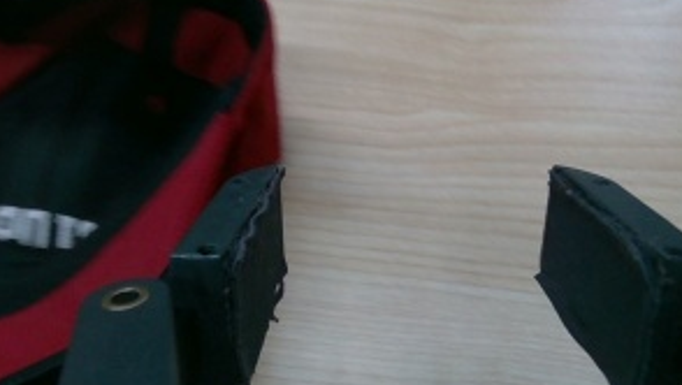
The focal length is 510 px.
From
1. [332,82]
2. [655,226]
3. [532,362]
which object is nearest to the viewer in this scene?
[655,226]

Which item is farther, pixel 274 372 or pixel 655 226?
pixel 274 372

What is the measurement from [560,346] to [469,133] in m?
0.087

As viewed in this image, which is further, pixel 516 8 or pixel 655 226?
pixel 516 8

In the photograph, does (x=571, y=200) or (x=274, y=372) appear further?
(x=274, y=372)

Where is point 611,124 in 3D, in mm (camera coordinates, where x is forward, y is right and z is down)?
(190, 106, -27)

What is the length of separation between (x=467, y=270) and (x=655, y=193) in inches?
2.88

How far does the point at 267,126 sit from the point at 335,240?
0.148 feet

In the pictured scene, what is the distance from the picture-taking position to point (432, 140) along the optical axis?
19.8cm

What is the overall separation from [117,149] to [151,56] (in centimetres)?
4.0

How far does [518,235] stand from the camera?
16.8cm

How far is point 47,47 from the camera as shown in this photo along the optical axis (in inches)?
8.59

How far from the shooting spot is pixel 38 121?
0.686 ft

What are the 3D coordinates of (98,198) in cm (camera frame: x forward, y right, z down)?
(19.0, -8.9, 0.2)

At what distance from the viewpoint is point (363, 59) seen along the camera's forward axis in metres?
0.234

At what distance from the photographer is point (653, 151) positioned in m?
0.180

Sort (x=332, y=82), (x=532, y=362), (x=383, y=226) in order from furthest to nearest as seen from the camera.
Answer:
(x=332, y=82) > (x=383, y=226) > (x=532, y=362)

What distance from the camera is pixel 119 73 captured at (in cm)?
20.9

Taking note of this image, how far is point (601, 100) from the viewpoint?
0.650 feet

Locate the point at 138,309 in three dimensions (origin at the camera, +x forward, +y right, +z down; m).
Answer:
(0.066, -0.025, 0.015)

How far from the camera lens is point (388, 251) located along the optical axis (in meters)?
0.171

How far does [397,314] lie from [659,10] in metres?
0.196
